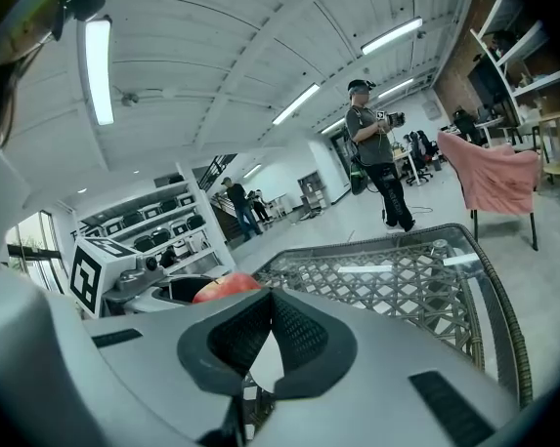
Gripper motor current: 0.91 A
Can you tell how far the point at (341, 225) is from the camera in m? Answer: 2.7 meters from the camera.
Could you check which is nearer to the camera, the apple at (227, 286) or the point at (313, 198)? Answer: The apple at (227, 286), I think.
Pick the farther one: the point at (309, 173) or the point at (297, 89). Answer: The point at (309, 173), by depth.
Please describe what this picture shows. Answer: A wide-angle view past a gripper shows a red fruit and a glass-topped woven table in a bright indoor workspace, with a person wearing headgear standing beyond the table, a pink-covered chair to the right, and shelves and other people in the background.
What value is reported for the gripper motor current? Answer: 0.91 A
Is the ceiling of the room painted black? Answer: No, the ceiling is a pale, whitish colour.
